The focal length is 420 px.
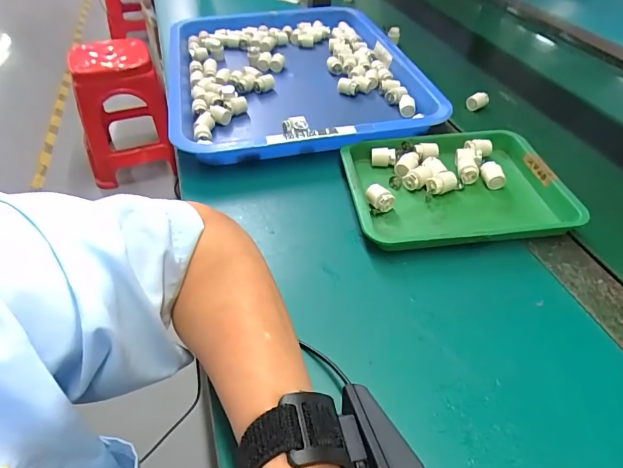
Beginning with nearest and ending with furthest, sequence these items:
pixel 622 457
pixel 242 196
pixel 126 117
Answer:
pixel 622 457 < pixel 242 196 < pixel 126 117

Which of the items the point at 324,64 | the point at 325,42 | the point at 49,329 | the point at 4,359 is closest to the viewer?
the point at 4,359

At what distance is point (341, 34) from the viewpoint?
2.388 ft

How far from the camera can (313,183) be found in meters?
0.472

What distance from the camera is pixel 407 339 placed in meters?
0.327

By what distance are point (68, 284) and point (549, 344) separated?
1.085ft

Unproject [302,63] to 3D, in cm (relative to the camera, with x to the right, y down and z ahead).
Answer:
(-1.4, -27.9, 67.5)

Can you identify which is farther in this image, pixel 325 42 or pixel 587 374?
pixel 325 42

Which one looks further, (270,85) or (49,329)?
(270,85)

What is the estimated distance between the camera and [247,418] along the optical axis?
21.4 cm

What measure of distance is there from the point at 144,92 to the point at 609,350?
1564mm

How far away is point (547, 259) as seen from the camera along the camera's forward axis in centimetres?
38.5

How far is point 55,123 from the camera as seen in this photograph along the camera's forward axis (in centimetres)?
204.9

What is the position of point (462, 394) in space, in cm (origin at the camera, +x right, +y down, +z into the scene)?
(10.7, 11.2, 29.8)

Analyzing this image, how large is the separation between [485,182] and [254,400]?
1.162 feet

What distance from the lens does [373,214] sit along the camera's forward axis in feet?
1.393

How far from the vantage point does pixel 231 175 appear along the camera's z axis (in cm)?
48.5

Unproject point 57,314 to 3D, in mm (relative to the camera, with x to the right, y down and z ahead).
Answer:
(-119, 37, 200)

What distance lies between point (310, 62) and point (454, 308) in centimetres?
50.3

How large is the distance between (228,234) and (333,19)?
64.5cm

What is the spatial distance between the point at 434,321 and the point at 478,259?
85mm

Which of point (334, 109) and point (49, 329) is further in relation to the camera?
point (334, 109)

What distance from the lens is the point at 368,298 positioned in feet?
1.166
